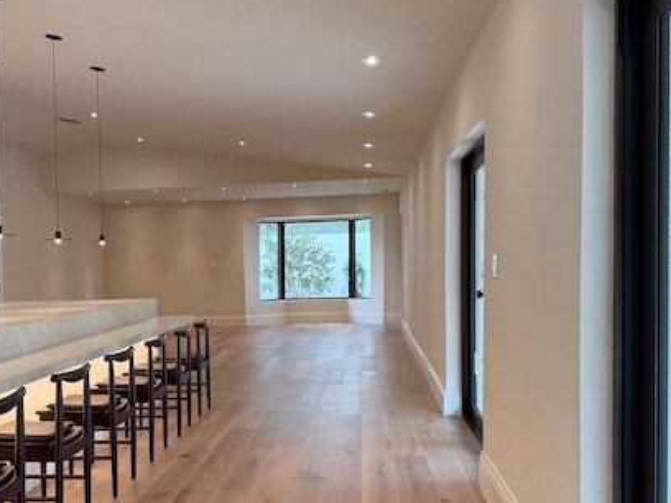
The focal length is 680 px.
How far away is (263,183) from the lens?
36.9 ft

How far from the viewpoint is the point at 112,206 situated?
45.5ft

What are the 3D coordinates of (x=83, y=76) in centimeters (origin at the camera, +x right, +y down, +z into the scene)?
(-229, -159, 615)

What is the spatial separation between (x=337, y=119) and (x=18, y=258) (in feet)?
19.0

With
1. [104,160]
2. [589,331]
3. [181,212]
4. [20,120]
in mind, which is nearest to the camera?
[589,331]

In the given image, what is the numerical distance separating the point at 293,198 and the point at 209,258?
2.14 m

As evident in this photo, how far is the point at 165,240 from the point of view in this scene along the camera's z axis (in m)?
14.0

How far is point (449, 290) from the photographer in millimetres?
5929

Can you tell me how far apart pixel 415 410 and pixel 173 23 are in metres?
3.70

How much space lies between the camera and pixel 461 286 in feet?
19.3

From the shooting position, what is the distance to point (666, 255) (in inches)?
81.8

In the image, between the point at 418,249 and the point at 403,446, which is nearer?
the point at 403,446

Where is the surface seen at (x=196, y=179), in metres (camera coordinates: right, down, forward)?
(-2.28, -1.16, 11.13)

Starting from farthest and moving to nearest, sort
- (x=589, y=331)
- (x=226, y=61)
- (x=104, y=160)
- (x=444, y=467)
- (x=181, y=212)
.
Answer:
(x=181, y=212)
(x=104, y=160)
(x=226, y=61)
(x=444, y=467)
(x=589, y=331)

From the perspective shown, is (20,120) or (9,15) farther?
(20,120)

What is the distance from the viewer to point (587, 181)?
2245 millimetres

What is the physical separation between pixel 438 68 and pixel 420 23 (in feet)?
3.12

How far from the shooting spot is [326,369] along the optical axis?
837 centimetres

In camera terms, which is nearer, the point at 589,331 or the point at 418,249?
the point at 589,331

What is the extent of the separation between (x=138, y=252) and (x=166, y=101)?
7514 mm

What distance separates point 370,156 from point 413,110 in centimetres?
301

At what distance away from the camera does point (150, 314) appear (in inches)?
258

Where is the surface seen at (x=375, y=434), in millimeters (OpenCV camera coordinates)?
(305, 1395, 5162)
